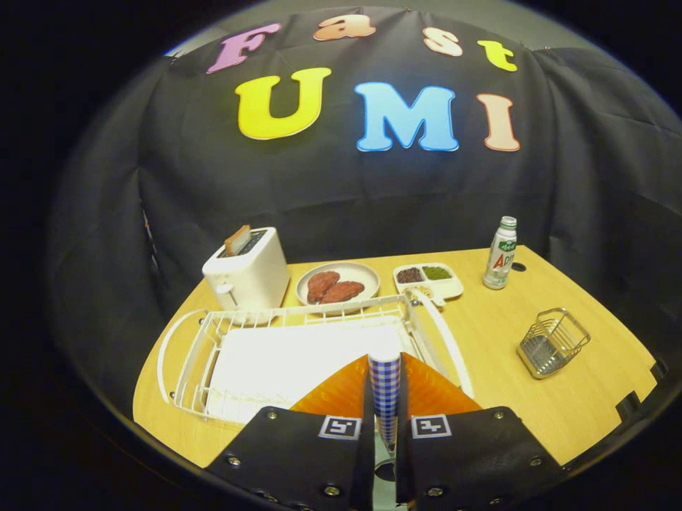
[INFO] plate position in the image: x=385, y=383
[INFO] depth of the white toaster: 15.5 inches
